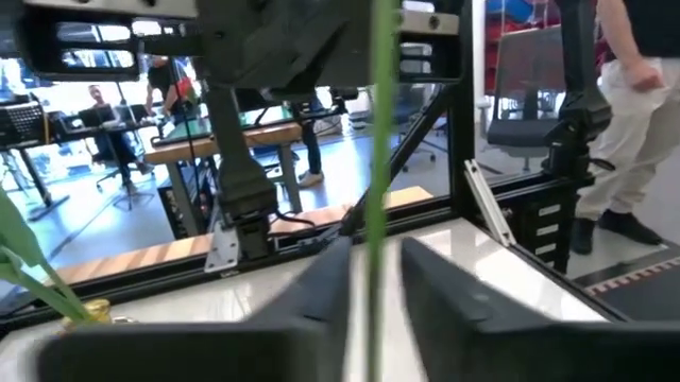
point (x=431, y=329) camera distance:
7.8 centimetres
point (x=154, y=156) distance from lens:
141.8 centimetres
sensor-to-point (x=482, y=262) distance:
47.9 centimetres
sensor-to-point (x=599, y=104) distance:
60.3 centimetres
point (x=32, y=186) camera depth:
323.5 centimetres
